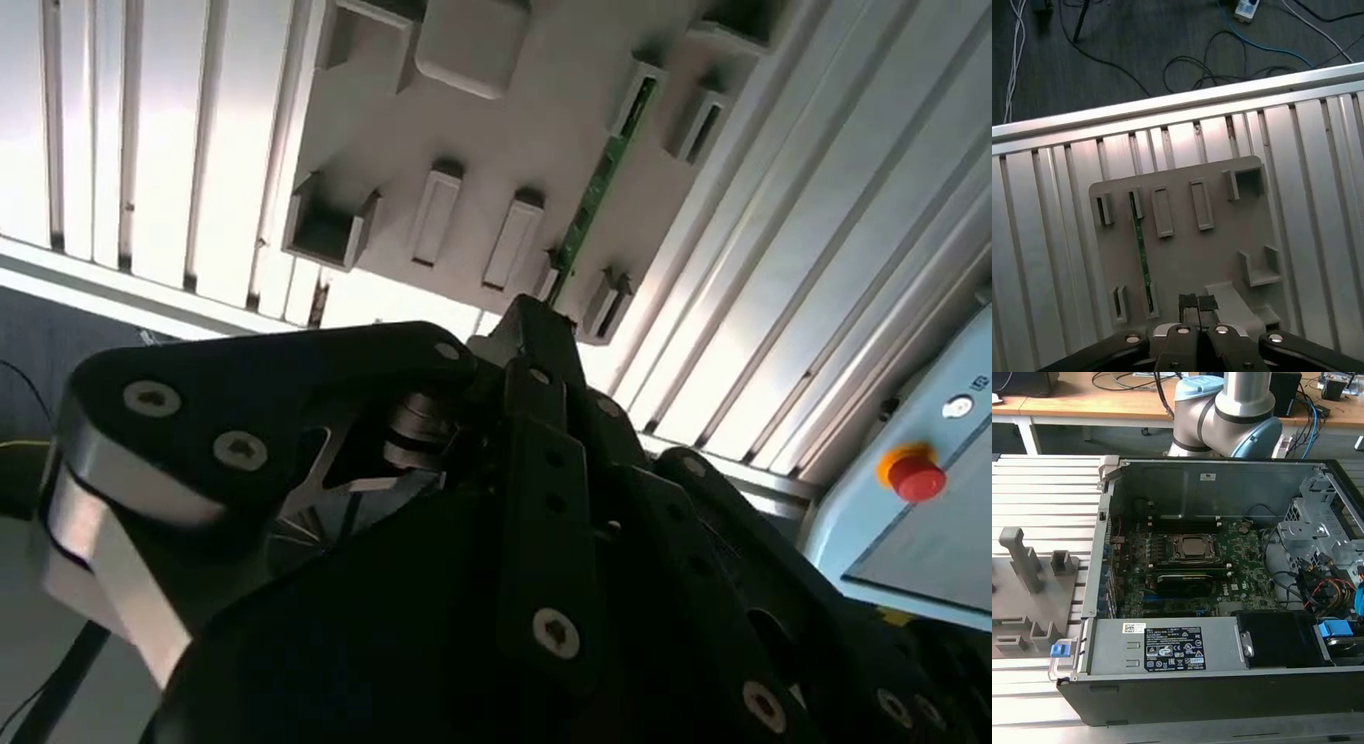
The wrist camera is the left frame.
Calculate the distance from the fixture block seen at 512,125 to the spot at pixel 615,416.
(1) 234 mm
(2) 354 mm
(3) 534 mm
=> 1
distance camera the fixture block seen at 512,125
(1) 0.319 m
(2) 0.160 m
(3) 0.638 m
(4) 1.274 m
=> 1
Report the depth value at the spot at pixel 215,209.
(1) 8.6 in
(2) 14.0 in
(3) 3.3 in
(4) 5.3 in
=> 2
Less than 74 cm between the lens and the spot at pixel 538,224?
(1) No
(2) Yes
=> 2
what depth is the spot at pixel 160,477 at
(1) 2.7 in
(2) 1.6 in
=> 1
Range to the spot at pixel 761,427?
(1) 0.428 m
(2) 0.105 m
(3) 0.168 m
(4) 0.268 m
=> 1
